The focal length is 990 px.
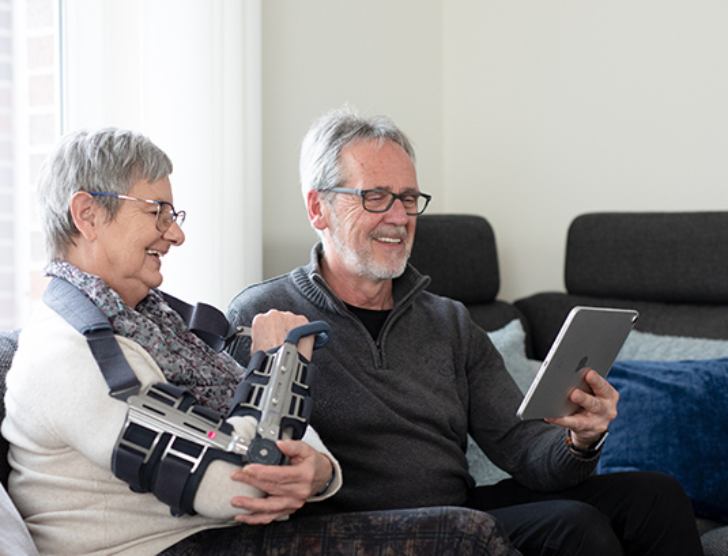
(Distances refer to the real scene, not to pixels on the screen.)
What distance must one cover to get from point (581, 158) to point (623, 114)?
184mm

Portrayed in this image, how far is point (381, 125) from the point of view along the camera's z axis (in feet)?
6.69

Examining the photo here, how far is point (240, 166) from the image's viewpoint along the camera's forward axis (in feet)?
7.82

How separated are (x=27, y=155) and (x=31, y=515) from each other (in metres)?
1.07

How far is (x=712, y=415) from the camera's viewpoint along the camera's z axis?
222 centimetres

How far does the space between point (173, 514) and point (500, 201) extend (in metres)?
2.14

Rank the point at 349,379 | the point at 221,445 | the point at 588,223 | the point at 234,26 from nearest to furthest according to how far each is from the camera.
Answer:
the point at 221,445 < the point at 349,379 < the point at 234,26 < the point at 588,223

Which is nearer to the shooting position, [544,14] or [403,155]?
[403,155]

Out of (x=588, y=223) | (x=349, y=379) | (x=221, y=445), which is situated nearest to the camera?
(x=221, y=445)

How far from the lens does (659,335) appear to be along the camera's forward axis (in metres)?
2.60

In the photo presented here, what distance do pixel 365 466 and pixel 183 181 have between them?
849 mm

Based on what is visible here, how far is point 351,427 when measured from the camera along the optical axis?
71.4 inches

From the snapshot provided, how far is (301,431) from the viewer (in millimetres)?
1438

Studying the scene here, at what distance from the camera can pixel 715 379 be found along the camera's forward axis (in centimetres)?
227

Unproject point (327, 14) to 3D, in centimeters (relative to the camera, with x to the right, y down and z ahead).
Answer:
(-10, -76, 288)

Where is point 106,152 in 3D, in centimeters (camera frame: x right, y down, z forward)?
(-39, -19, 155)

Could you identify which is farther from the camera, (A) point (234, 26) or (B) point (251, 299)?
(A) point (234, 26)

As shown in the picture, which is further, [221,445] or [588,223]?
[588,223]

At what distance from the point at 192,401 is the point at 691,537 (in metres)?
0.96

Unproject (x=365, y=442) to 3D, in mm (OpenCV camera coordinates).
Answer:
(3, 302, 1819)

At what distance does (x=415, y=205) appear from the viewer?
2.05 meters

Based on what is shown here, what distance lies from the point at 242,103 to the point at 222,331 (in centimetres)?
86

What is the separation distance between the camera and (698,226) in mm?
2607
